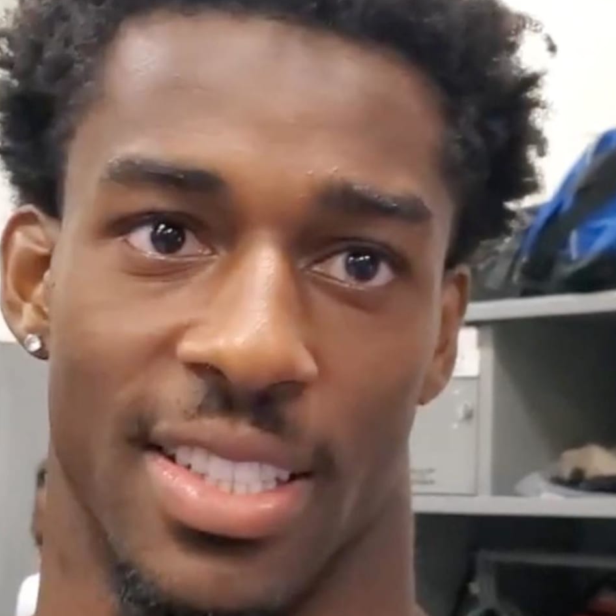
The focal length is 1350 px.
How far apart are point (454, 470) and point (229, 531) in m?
1.13

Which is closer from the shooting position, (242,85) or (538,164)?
(242,85)

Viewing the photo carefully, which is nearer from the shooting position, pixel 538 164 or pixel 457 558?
pixel 538 164

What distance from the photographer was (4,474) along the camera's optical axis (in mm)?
2645

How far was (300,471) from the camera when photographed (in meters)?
0.62

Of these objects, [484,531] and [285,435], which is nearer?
[285,435]

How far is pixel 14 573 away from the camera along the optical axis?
2653mm

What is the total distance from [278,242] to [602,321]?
115cm

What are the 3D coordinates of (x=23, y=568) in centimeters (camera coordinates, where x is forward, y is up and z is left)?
(267, -51, 56)

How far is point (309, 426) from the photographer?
62 cm

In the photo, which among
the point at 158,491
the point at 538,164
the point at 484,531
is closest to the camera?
the point at 158,491

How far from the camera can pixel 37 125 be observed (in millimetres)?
772

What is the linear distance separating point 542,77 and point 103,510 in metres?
0.38

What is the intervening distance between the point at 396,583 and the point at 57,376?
21 centimetres

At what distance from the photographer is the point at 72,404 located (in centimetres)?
64

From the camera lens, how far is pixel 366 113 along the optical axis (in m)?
0.66

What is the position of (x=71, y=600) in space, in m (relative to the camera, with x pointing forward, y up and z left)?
(0.68, -0.15, 0.12)

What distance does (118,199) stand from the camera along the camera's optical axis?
653 mm

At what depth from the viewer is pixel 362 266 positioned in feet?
2.16

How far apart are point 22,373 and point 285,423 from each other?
6.98ft

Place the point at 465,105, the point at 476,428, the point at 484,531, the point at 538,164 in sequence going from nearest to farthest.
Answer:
1. the point at 465,105
2. the point at 538,164
3. the point at 476,428
4. the point at 484,531

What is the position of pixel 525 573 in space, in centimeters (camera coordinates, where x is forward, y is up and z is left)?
(200, -39, -32)

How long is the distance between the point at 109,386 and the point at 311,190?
131mm
